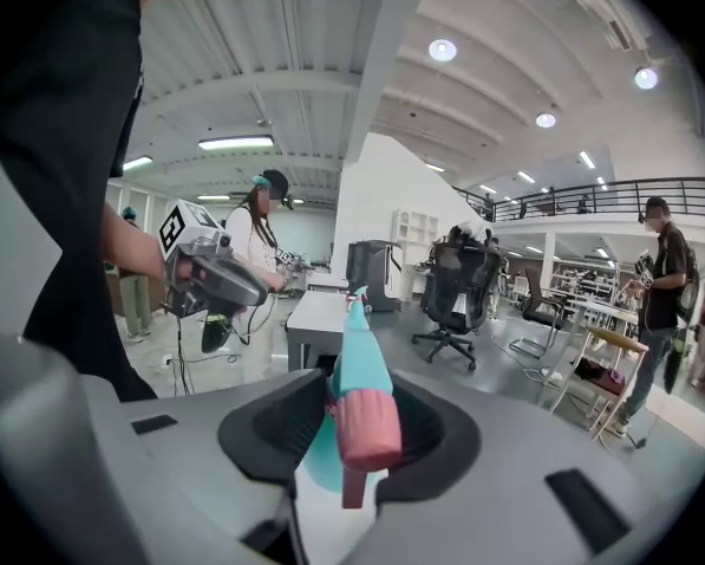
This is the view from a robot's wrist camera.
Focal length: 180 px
What's the camera depth reading for the spot at pixel (371, 221)? A rough figure will do. -> 3.6 meters
What's the distance to the spot at pixel (465, 346) from the camera position? A rough figure will do. -> 1.8 meters
distance from camera to the spot at pixel (451, 141)? A rough figure will do. -> 5.3 meters
What's the camera's distance to the spot at pixel (240, 181)? A rough figure will do. -> 4.3 meters
